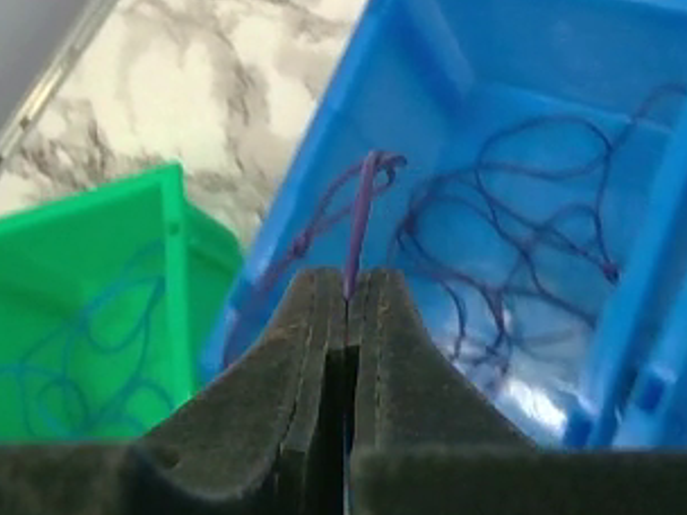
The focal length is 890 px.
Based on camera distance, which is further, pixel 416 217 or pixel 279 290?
pixel 416 217

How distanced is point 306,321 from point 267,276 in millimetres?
243

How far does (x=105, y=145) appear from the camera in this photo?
0.549 m

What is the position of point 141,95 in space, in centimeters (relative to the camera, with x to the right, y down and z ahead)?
(-12.5, -10.1, 55.1)

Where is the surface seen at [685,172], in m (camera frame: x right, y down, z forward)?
(0.119, -0.029, 0.301)

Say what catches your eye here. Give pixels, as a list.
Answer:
- purple wire (360, 222)

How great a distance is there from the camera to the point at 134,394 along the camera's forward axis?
0.486m

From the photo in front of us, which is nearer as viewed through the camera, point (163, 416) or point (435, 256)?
point (435, 256)

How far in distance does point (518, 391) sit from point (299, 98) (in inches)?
8.27

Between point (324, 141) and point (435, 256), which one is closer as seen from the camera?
point (324, 141)

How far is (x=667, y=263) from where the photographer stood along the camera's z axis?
0.309m

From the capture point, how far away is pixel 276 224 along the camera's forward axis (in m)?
0.357

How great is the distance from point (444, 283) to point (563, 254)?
0.060m

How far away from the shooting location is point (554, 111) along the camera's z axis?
441 mm

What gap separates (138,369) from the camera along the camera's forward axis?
1.608 ft

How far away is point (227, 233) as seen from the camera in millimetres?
474

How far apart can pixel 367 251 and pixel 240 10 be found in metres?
0.201

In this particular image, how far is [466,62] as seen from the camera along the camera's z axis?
444 millimetres
